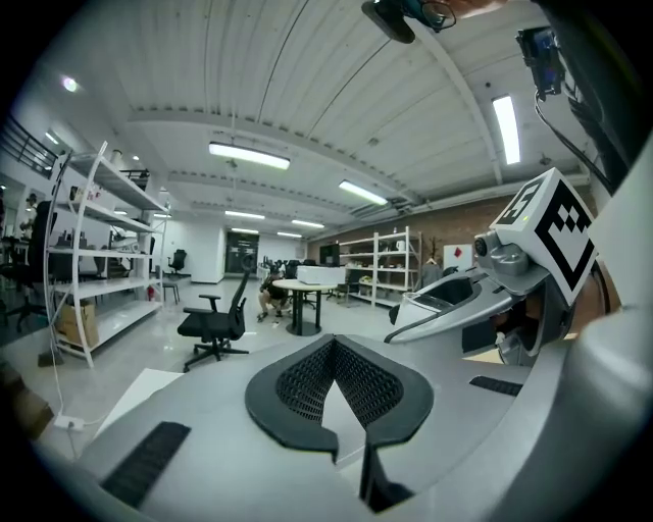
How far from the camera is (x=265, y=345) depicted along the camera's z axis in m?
1.695

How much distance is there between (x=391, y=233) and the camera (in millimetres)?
4315

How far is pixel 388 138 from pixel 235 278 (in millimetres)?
7281

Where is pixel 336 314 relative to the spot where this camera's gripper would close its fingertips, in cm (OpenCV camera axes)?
(11.0, 113.0, 308.6)

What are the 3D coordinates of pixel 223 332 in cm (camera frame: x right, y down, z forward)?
(-88.0, 60.8, 105.7)

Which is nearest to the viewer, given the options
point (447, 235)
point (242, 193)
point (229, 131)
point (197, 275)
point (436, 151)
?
point (229, 131)

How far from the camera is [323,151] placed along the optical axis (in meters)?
2.064

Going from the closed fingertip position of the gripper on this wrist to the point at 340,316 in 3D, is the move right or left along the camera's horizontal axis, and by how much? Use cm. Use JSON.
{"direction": "right", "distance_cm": 19.2}

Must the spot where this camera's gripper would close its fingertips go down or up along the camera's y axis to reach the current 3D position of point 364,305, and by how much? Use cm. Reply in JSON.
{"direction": "down", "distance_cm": 120.6}

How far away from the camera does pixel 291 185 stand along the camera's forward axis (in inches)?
132.50

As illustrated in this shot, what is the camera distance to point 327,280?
2.295 m

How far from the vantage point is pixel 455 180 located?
2446 millimetres

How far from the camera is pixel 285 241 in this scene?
6497 millimetres

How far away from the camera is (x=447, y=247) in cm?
249.9

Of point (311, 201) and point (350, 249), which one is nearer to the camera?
point (311, 201)

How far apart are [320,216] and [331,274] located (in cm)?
371.1

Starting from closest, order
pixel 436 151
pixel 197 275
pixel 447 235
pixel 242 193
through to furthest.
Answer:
pixel 436 151, pixel 447 235, pixel 242 193, pixel 197 275

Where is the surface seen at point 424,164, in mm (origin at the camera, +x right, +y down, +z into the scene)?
(1653, -1668, 2219)

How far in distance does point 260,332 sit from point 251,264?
123.1cm

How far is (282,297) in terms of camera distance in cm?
278.6

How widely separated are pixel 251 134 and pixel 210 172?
1904mm

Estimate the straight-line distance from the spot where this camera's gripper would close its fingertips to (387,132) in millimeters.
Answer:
2503

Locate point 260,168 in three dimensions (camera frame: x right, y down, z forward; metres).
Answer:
(-1.390, -1.806, 2.665)

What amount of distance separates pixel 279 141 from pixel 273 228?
4.645 m

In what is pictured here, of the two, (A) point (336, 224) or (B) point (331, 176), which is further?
(A) point (336, 224)

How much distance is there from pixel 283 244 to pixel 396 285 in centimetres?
479.7

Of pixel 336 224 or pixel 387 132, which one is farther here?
pixel 336 224
